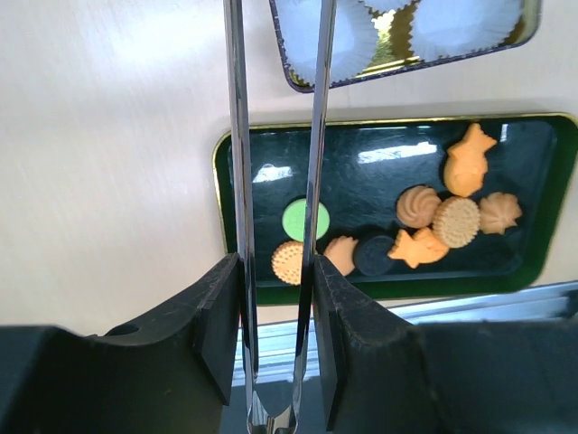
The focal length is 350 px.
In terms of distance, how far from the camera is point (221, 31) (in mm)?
273

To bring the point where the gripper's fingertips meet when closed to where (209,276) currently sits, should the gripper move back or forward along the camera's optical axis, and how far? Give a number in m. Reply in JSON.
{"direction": "back", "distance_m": 0.034}

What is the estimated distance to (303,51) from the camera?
10.04 inches

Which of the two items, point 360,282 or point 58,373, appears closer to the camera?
point 58,373

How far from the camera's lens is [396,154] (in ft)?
1.04

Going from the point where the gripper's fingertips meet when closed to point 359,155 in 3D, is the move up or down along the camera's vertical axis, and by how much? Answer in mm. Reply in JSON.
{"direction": "up", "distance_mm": 76}

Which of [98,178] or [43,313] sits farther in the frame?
[43,313]

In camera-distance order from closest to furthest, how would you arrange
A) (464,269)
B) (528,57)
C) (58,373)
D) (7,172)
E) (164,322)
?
1. (58,373)
2. (164,322)
3. (528,57)
4. (7,172)
5. (464,269)

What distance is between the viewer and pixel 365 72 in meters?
0.26

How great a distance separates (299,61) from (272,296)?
0.23 meters

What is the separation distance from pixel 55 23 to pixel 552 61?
39.7 cm

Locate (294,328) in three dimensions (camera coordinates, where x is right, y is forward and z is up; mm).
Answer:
(4, 408, -123)

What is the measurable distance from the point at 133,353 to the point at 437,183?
1.071 feet

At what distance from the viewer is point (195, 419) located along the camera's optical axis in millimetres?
79

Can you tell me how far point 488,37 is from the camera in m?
0.25

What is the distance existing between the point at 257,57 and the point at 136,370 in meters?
0.28

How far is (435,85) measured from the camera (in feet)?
0.97

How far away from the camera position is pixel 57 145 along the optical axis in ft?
1.01

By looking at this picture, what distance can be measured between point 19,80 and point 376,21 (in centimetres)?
28.6

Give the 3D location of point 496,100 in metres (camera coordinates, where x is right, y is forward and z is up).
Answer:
(0.176, 0.301, 0.104)

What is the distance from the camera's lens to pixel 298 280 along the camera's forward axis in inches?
14.12

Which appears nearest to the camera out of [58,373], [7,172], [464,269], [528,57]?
[58,373]

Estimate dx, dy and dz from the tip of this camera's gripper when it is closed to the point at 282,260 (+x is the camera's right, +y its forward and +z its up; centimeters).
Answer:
(-0.3, 19.9, -2.2)

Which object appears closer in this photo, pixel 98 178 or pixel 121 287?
pixel 98 178

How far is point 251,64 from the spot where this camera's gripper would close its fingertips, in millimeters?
199

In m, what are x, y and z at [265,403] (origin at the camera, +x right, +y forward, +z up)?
(-0.035, 0.460, -0.238)

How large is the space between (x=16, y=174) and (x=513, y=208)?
46.3cm
